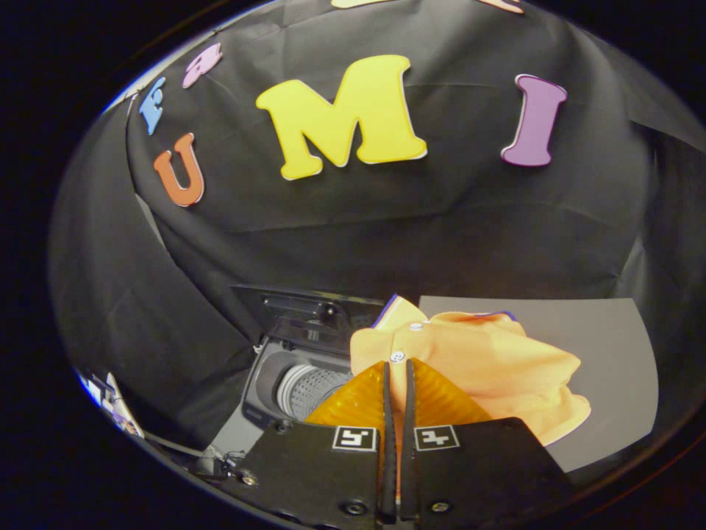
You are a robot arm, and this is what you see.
[INFO] farther one between point (280,220) and the washing machine at (270,383): Point (280,220).
[INFO] sensor-to-perforated metal drum at (310,390) distance: 0.543 meters.
[INFO] lens-to-point (591,275) distance: 0.491 meters.
